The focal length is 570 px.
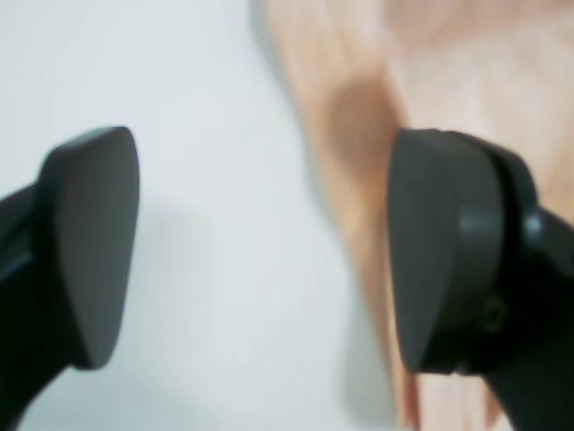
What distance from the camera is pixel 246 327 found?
0.723 ft

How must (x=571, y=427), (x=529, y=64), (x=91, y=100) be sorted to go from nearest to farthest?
(x=571, y=427)
(x=529, y=64)
(x=91, y=100)

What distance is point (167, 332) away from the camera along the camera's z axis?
0.774ft

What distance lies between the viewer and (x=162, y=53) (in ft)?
0.736

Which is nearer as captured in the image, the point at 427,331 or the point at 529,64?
the point at 427,331

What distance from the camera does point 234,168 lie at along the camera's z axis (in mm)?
217

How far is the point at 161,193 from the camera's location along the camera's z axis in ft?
0.758

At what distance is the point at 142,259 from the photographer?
23.8 centimetres

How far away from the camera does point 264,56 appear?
20.7 cm

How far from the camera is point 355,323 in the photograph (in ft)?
0.663

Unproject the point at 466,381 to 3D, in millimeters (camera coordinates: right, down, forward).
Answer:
(58, 54, 186)

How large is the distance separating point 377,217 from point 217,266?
68mm

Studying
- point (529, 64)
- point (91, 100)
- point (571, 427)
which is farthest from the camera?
point (91, 100)

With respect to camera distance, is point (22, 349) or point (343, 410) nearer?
point (22, 349)

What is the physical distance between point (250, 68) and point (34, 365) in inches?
5.90

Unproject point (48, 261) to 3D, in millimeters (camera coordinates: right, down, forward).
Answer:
(-34, 7, 80)

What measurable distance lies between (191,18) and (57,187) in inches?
6.06

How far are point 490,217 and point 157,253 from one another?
0.178m

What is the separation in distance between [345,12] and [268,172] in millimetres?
63

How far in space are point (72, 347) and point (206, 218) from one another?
13.6 cm

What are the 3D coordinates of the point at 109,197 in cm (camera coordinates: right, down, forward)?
(-3.2, -0.3, 10.0)

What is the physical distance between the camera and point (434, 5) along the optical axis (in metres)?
0.183
